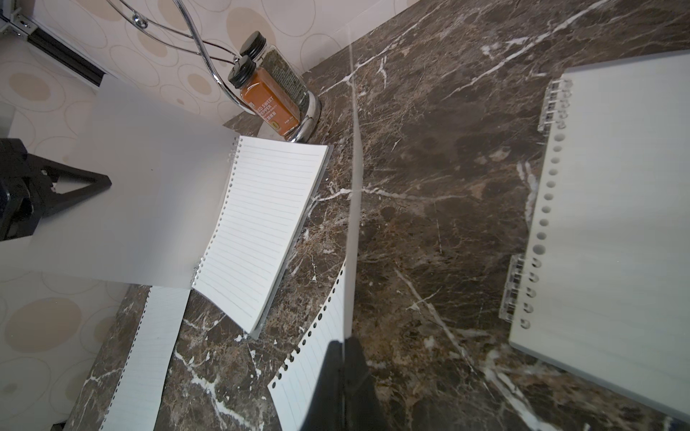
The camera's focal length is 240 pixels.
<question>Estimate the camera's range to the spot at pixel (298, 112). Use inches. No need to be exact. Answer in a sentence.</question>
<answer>Measured from the camera, the spot at pixel (298, 112) is 15 in away.</answer>
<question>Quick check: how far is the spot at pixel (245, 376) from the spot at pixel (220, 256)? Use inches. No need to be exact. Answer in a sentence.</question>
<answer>A straight line from the spot at pixel (245, 376) to the spot at pixel (220, 256) would be 7 in long.</answer>
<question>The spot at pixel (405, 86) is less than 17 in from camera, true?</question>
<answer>yes</answer>
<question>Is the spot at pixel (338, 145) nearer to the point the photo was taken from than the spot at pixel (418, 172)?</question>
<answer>no</answer>
